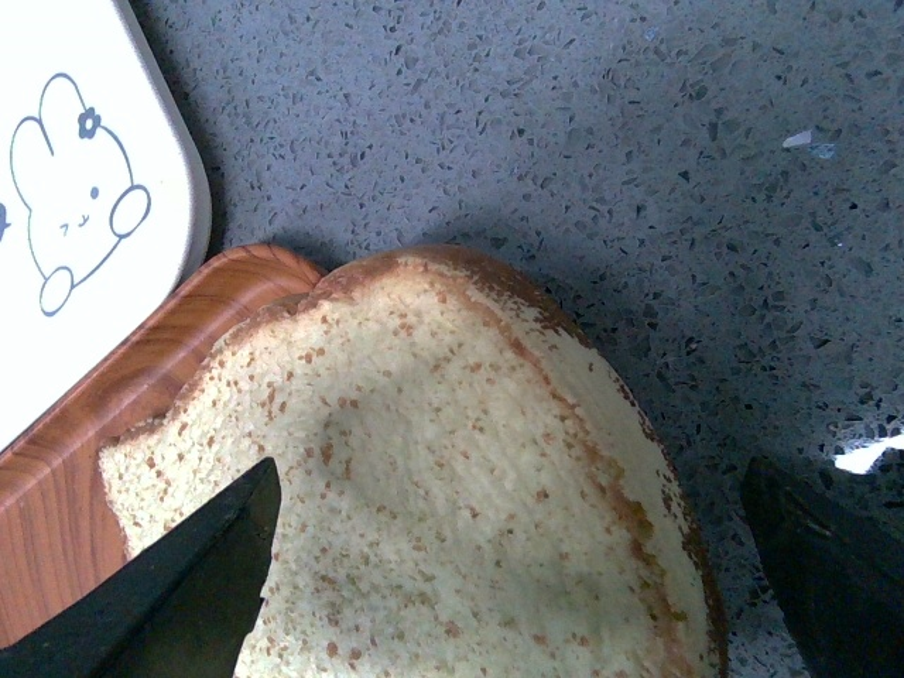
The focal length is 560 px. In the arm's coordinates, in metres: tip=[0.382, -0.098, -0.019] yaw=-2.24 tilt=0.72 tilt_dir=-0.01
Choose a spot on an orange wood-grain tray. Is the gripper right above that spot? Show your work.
Orange wood-grain tray: at (61, 537)
Where the gripper would land: (496, 471)
Gap right in the picture ~ -0.173 m
Gap up in the picture ~ -0.045 m
Picture right, in the arm's axes = (cos(yaw), sin(yaw)) = (cos(-2.24), sin(-2.24)) = (-0.620, -0.784)
Picture up, in the arm's axes = (-sin(yaw), cos(yaw)) = (0.784, -0.620)
Move = gap right * picture right + gap up * picture up = -0.173 * (-0.620, -0.784) + (-0.045) * (0.784, -0.620) = (0.072, 0.164) m
New position = tip + move = (0.382, -0.098) + (0.072, 0.164) = (0.454, 0.066) m
Length of the move = sqrt(0.072**2 + 0.164**2) = 0.179 m
Lined up (within 0.02 m)? 0.179 >= 0.02, so no
